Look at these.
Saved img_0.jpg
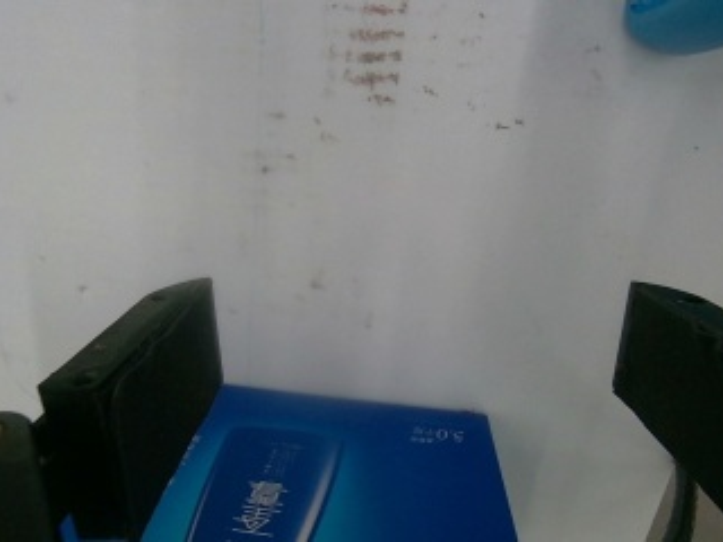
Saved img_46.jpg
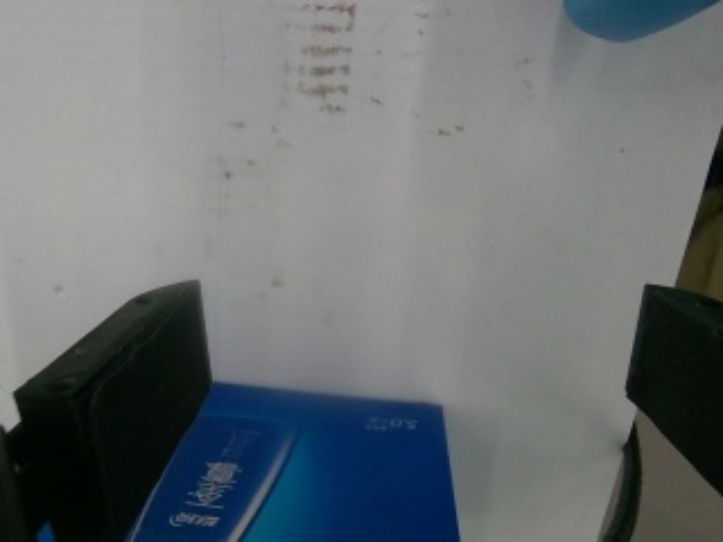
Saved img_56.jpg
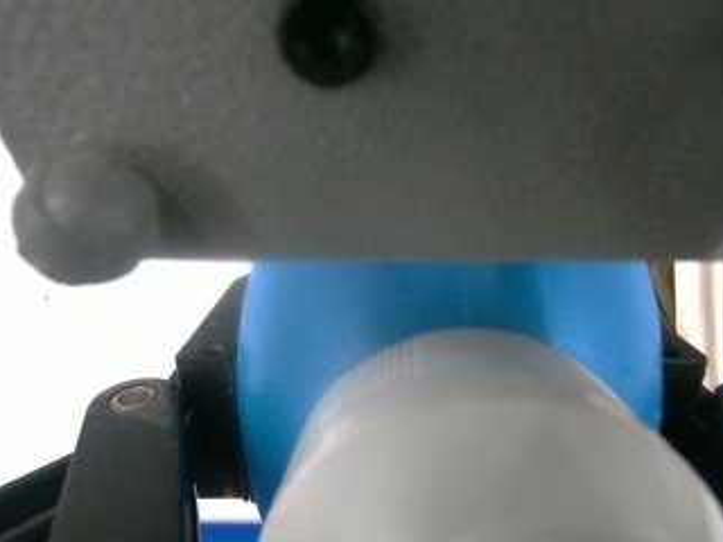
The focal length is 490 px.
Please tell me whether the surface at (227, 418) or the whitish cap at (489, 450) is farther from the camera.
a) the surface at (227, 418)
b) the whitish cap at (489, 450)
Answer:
a) the surface at (227, 418)
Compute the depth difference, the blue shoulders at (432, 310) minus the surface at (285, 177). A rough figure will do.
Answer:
1 in
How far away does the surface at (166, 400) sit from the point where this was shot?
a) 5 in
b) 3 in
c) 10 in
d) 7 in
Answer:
b) 3 in
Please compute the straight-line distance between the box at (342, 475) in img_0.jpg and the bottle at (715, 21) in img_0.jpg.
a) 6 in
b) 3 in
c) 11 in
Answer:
c) 11 in
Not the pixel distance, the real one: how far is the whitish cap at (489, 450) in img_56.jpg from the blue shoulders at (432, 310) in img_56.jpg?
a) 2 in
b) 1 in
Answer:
b) 1 in
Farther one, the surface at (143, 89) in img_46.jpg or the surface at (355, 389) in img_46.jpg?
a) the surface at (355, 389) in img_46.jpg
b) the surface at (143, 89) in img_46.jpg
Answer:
a) the surface at (355, 389) in img_46.jpg
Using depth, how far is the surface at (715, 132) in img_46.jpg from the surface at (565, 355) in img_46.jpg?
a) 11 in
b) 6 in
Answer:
b) 6 in
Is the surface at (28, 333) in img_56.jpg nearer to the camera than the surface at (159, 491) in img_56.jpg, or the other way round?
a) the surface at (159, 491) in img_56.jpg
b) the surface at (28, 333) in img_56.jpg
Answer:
a) the surface at (159, 491) in img_56.jpg
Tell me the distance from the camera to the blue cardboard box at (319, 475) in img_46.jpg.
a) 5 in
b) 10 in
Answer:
b) 10 in
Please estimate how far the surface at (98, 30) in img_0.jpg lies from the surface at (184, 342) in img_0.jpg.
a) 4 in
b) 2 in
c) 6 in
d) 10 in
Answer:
d) 10 in
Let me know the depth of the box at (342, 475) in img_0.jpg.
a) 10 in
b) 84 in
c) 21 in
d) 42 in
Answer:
a) 10 in
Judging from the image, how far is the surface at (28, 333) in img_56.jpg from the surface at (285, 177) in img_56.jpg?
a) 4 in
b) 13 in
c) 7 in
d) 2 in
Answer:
b) 13 in
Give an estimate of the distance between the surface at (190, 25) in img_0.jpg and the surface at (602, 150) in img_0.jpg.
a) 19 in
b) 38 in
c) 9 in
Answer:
c) 9 in
